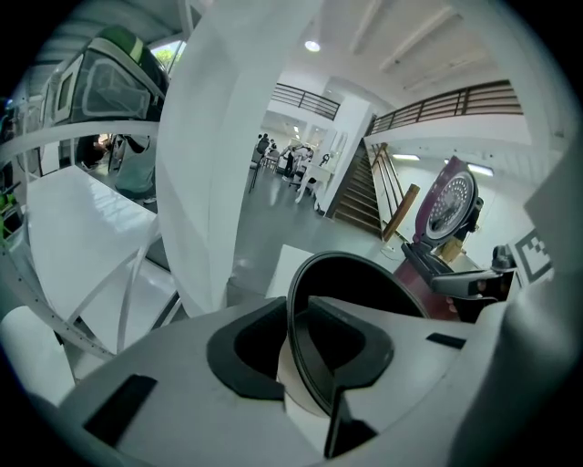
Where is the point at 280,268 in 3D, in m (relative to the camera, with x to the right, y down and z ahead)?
(-0.039, 0.098, 0.352)

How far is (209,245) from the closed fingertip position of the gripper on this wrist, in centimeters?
39.8

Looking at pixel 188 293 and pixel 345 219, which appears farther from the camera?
pixel 345 219

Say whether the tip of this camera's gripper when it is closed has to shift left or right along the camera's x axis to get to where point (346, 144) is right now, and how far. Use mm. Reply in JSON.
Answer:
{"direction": "right", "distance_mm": 865}

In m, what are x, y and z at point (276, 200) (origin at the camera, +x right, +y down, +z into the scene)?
(-0.325, -0.552, 2.385)

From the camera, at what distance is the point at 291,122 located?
173.48 inches

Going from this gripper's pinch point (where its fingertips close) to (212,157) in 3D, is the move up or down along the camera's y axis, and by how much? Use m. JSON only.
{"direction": "up", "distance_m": 0.225}

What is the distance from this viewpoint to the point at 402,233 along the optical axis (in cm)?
328.4

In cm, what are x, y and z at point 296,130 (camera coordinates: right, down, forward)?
(6.4, -383.6, 455.5)

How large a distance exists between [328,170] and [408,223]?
9.232ft

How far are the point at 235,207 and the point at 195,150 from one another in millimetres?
282

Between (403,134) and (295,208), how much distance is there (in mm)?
3421

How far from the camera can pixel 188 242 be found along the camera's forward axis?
382mm

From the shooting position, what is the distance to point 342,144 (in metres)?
2.171

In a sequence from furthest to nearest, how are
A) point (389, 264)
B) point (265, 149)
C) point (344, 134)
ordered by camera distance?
point (265, 149)
point (344, 134)
point (389, 264)

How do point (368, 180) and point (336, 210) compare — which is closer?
point (336, 210)

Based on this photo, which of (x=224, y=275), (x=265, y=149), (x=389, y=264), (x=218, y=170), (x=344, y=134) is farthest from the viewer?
(x=265, y=149)

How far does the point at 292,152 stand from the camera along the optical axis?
370.3 cm

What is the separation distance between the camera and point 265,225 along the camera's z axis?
164.5 cm

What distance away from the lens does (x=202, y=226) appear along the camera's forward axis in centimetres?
35.6

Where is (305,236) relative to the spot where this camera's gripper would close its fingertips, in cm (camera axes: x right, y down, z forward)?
(13.0, 1.6, 163.0)

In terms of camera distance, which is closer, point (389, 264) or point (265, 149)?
point (389, 264)

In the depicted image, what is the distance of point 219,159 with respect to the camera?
29.1cm

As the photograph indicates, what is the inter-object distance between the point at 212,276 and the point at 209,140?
0.471 meters

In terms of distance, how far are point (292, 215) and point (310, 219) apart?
0.967ft

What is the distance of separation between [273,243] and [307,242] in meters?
0.443

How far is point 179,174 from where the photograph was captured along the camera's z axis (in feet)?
0.922
